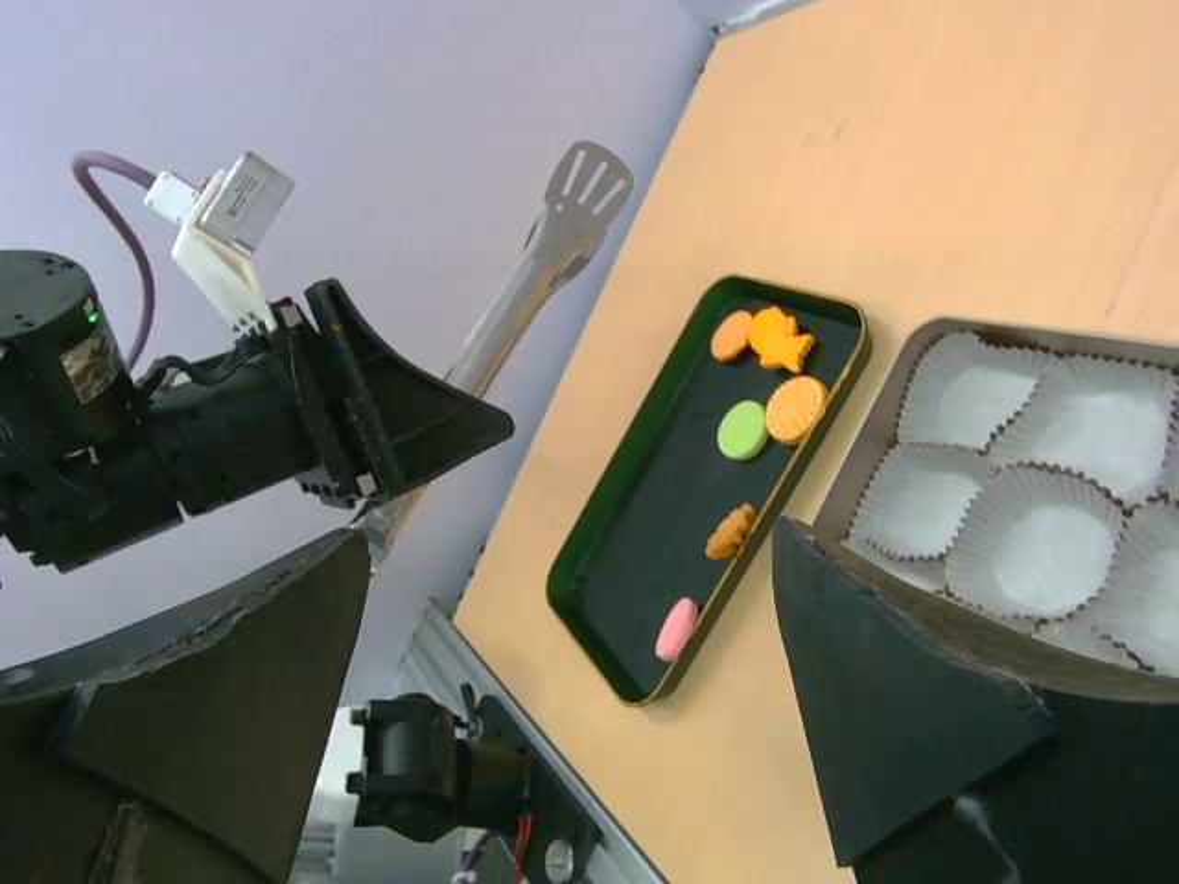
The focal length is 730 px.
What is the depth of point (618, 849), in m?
0.485
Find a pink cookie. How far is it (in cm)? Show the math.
Pixel: (682, 621)
Edge pixels: (662, 660), (691, 600)
Size in pixels = sqrt((691 - 662)**2 + (660 - 600)**2) = 67 px
Real size ~ 4.4 cm
Depth = focal length * real size / size in pixels = 730 * 4.4 / 67 = 47.9 cm
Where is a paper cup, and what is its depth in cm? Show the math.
Pixel: (968, 387)
Edge pixels: (913, 380), (1019, 410)
Size in pixels = sqrt((1019 - 913)**2 + (410 - 380)**2) = 110 px
Real size ~ 5.4 cm
Depth = focal length * real size / size in pixels = 730 * 5.4 / 110 = 35.8 cm
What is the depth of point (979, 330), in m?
0.373
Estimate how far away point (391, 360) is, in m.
0.330
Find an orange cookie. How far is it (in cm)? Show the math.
Pixel: (796, 404)
Edge pixels: (774, 438), (813, 379)
Size in pixels = sqrt((813 - 774)**2 + (438 - 379)**2) = 71 px
Real size ~ 4.7 cm
Depth = focal length * real size / size in pixels = 730 * 4.7 / 71 = 48.3 cm
